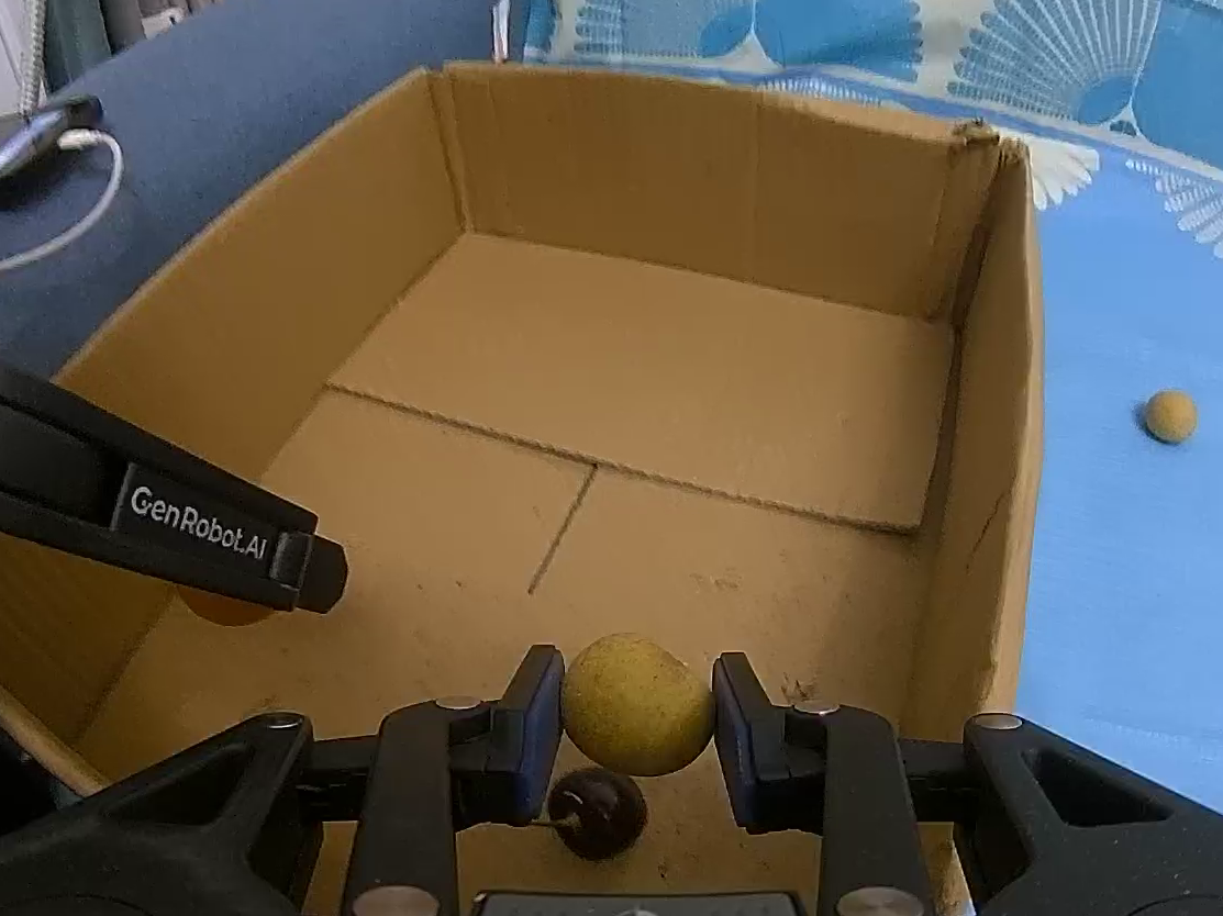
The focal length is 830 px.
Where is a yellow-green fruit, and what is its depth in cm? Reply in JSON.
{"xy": [637, 710], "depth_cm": 12.4}
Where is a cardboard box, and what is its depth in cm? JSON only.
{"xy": [675, 362], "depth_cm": 35.9}
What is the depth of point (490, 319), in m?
0.382
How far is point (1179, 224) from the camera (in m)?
0.458
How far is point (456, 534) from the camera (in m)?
0.305
